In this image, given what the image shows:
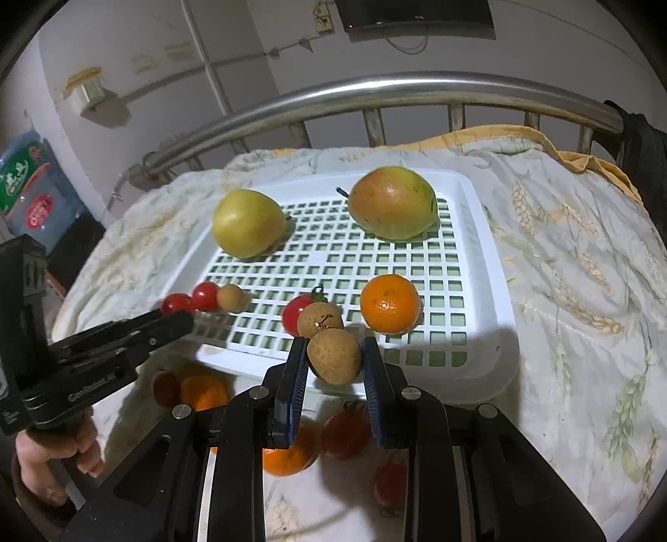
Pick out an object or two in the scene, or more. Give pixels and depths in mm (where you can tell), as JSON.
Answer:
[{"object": "orange", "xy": [390, 303], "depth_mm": 158}, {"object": "tomato", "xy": [294, 313]}, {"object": "quilt", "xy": [584, 250]}, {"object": "brown longan", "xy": [334, 355], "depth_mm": 107}]

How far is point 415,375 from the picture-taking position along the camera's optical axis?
0.486 feet

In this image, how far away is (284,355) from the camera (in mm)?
183

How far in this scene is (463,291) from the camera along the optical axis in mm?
184

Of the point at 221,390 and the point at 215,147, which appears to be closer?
the point at 221,390

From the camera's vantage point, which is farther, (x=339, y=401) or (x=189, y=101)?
(x=189, y=101)

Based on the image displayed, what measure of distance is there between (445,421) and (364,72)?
1501 millimetres

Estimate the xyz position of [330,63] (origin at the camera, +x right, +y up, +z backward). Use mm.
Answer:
(-6, 1161, -1020)

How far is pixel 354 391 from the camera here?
0.421 feet

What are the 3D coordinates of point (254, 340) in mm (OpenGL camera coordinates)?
(-62, -50, -198)

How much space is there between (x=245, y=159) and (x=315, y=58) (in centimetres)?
112.5

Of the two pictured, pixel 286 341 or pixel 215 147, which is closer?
pixel 286 341

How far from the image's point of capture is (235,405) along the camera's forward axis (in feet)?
0.229

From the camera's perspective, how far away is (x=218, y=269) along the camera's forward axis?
0.901ft

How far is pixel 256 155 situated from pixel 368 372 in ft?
1.555

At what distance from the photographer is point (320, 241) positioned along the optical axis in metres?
0.262

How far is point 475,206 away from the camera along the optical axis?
0.690 ft

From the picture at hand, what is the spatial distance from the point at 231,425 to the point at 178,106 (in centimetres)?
102.3
